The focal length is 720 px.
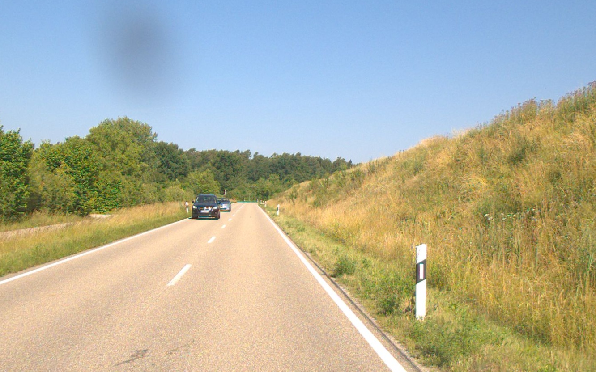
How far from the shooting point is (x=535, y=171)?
16698 millimetres

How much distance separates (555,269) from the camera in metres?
10.4

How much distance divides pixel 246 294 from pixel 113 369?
502cm

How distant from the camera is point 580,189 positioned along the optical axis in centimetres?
1389

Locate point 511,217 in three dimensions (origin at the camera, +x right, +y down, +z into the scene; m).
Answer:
(4.18, 0.60, 14.35)

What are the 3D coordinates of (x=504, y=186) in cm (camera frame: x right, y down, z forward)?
(531, 0, 1885)

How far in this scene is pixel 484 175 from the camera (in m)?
23.4

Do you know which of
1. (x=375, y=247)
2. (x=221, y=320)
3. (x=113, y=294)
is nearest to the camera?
(x=221, y=320)

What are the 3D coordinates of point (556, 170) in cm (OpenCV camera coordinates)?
(569, -32, 1615)

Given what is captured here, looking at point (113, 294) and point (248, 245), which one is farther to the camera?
point (248, 245)

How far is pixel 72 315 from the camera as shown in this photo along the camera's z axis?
8.85 m

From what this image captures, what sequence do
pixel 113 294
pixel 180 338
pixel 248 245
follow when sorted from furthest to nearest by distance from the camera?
pixel 248 245 → pixel 113 294 → pixel 180 338

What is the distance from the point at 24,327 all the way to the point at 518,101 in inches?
968

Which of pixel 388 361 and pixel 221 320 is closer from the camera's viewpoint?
pixel 388 361

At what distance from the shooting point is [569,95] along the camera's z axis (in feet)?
83.3

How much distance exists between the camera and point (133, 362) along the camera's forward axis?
21.6ft

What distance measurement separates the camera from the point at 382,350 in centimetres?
729

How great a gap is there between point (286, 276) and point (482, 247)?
147 inches

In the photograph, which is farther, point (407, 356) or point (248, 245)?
point (248, 245)

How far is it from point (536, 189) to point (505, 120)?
15.2 metres

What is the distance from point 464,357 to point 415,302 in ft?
8.49

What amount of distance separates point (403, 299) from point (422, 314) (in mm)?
1326

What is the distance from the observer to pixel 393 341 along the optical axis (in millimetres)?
7716
